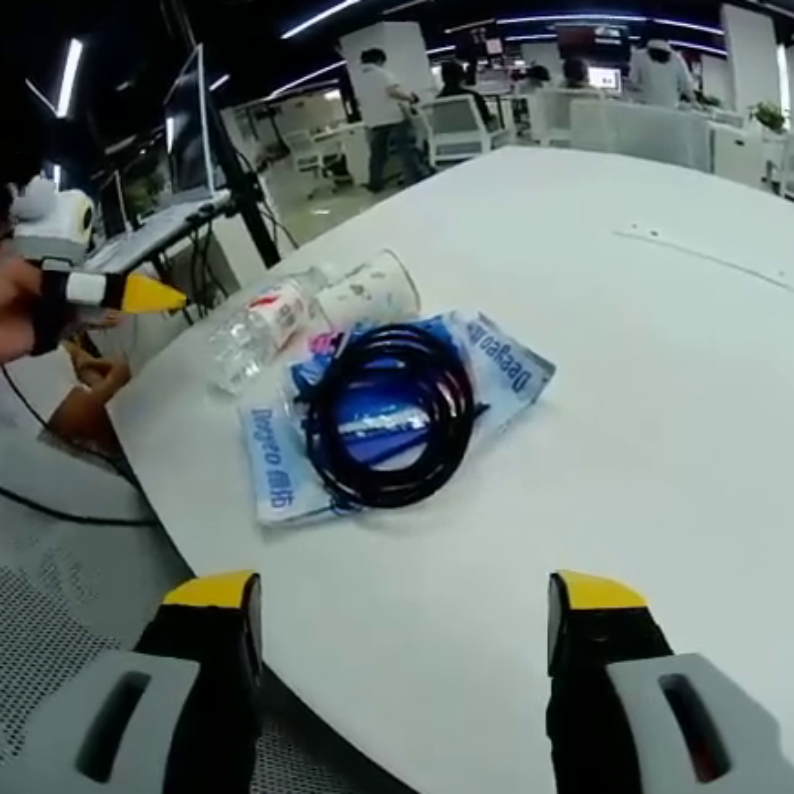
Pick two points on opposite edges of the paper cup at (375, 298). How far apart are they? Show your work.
Real size ≈ 8.0 cm
Opposite edges: (331, 326), (409, 277)
Size in the image = sqrt((409 - 331)^2 + (326 - 277)^2) = 92 px
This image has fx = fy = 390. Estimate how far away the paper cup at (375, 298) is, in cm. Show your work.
Depth = focal length * real size / size in the image = 390 * 8.0 / 92 = 33.9 cm
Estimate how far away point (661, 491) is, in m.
0.18
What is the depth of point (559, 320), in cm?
31.3
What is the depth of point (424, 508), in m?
0.22
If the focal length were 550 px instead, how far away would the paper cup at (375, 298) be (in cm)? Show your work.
Depth = focal length * real size / size in the image = 550 * 8.0 / 92 = 47.8 cm
